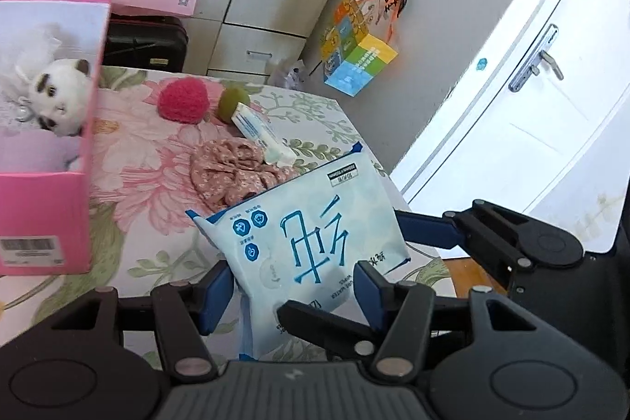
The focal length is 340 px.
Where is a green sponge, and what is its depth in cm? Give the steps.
Location: (232, 95)
Edge pixels: (218, 117), (244, 89)
Size in pixels = sqrt((244 - 218)^2 + (117 - 89)^2) = 38 px
Real size: about 4.6 cm
Depth = focal length * real size / size in pixels = 340 * 4.6 / 38 = 41.2 cm
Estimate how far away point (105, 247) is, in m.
0.24
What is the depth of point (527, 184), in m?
1.12
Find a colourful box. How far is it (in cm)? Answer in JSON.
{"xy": [352, 54], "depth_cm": 82.1}
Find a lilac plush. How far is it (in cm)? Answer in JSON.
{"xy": [0, 149], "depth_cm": 20.7}
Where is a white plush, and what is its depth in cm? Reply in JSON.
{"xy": [59, 93], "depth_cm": 24.4}
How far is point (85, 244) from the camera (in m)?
0.19
